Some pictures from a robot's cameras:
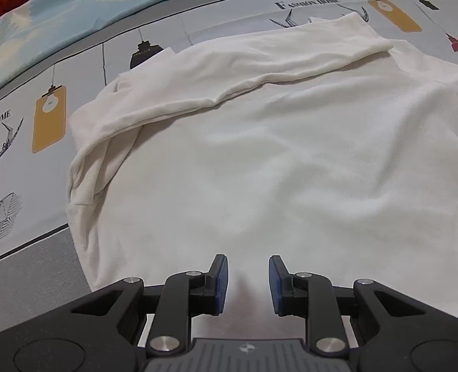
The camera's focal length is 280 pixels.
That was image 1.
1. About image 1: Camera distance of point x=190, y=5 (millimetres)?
448 mm
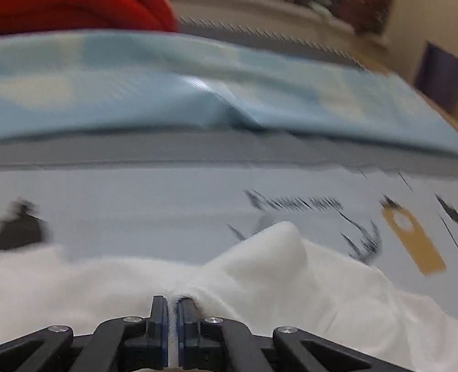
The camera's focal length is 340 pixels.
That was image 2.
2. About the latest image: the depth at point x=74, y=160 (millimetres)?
362 mm
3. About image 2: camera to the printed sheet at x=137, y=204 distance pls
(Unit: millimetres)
330 mm
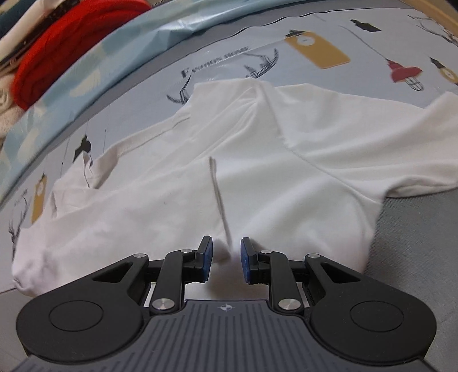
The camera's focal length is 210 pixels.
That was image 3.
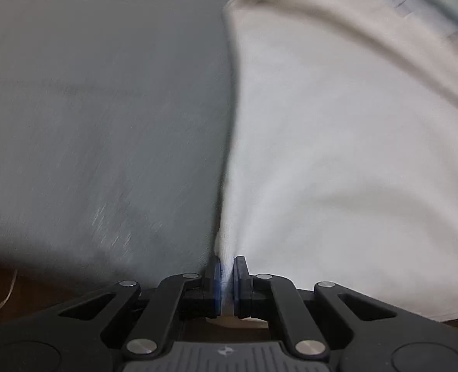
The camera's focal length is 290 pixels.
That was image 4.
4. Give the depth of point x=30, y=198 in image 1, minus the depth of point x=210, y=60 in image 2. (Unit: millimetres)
-304 mm
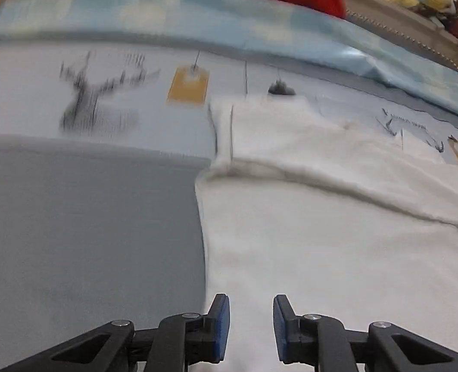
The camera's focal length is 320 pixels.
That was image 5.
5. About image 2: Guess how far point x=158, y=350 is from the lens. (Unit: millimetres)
94 mm
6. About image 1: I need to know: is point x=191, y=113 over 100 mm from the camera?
yep
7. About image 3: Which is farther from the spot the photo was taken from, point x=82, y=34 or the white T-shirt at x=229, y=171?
point x=82, y=34
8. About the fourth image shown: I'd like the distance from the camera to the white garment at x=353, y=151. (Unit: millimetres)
242 mm
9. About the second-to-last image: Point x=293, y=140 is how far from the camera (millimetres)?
236 mm
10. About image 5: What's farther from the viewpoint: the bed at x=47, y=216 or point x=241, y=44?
point x=241, y=44
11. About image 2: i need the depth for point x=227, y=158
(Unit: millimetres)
435 mm
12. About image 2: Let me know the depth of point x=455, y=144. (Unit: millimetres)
755 mm
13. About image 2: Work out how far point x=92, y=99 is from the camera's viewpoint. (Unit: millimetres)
438 mm
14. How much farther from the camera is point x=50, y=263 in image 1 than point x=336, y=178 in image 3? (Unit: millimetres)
78 mm
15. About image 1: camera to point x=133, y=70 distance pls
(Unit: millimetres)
350 mm
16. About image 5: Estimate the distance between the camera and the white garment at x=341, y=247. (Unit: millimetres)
353 mm
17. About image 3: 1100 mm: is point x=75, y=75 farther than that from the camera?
nope
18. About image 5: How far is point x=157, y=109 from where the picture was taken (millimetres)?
470 mm
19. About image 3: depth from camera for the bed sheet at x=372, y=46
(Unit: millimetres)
237 mm
